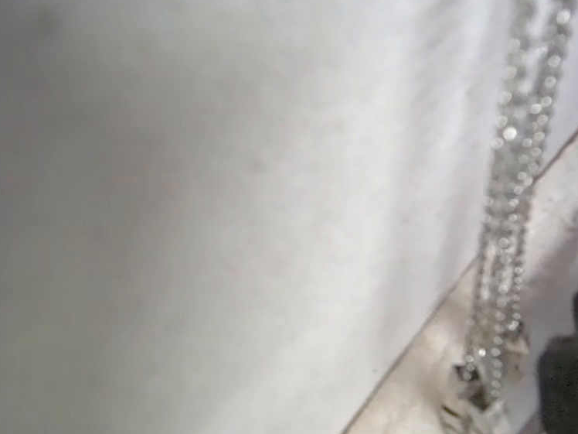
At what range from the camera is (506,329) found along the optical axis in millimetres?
112

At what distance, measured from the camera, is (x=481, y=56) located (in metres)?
0.068

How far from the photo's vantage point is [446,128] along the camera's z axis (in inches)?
2.75

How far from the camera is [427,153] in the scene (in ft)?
0.227

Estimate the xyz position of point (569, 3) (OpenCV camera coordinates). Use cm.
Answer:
(3.8, -2.6, 7.6)

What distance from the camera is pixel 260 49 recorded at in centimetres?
4.3

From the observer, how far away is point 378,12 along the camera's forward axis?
5.0cm

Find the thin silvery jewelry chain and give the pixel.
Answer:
(523,117)

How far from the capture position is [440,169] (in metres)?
0.076

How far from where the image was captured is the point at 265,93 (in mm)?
45

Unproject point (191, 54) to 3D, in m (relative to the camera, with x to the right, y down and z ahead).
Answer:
(-0.007, -0.011, 0.040)
